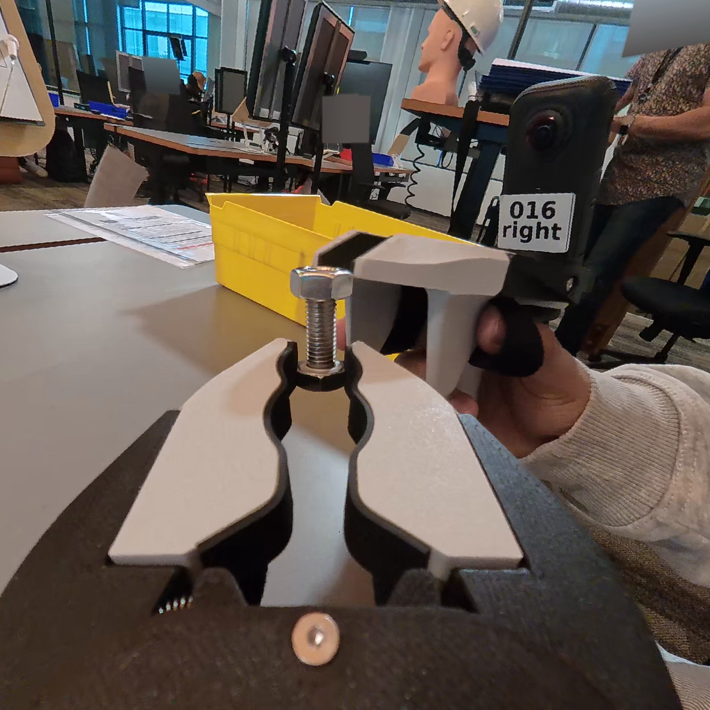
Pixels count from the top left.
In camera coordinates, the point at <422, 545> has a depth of 6.5 centimeters.
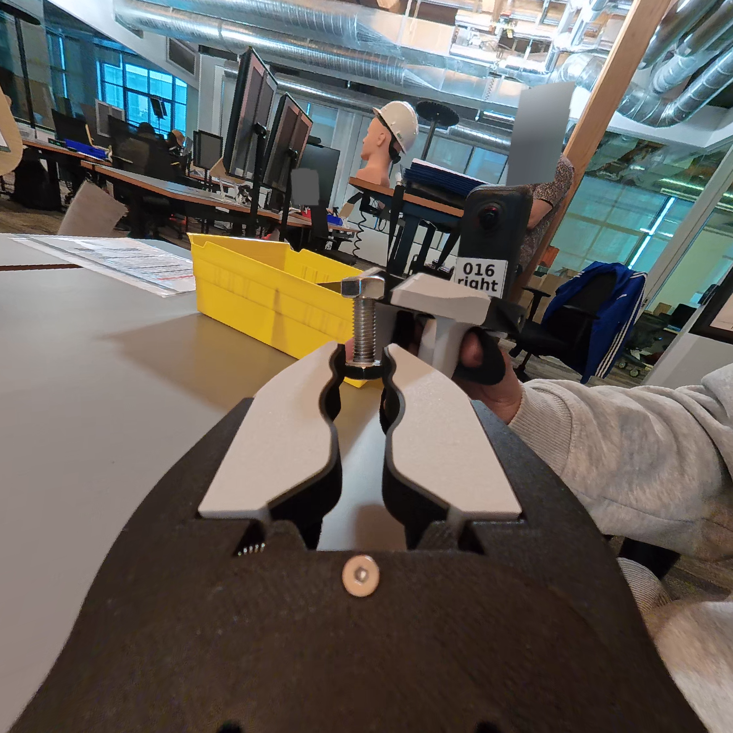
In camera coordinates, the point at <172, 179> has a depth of 316.9 centimeters.
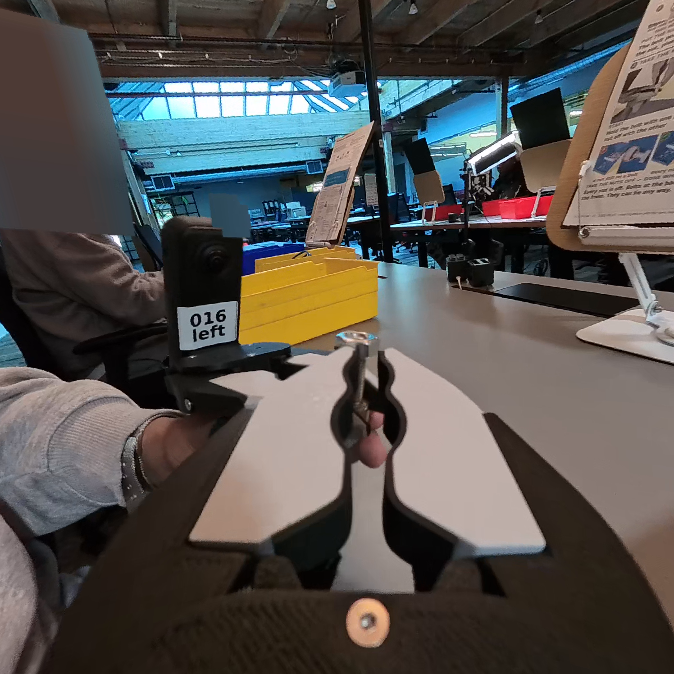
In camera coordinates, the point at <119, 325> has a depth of 108.7 centimeters.
